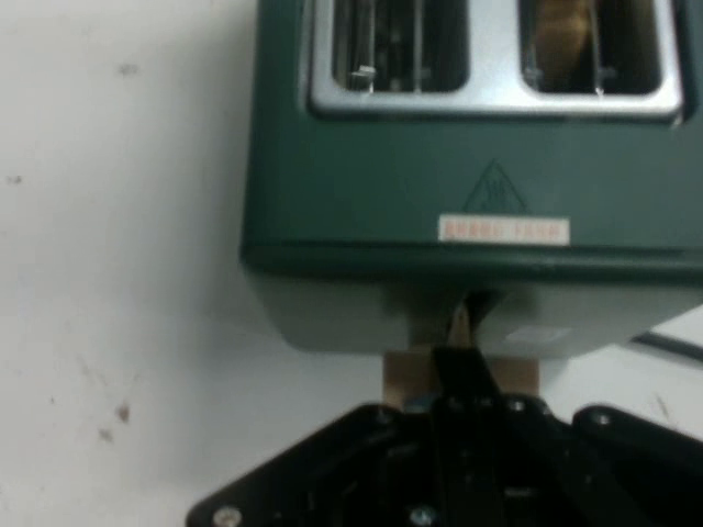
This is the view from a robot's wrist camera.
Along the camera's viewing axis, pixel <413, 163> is 167 millimeters out.
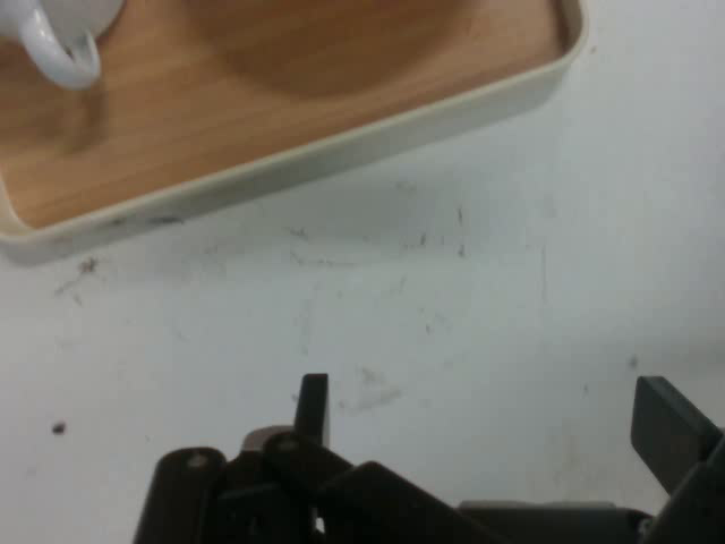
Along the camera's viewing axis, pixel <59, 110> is 337 millimeters out.
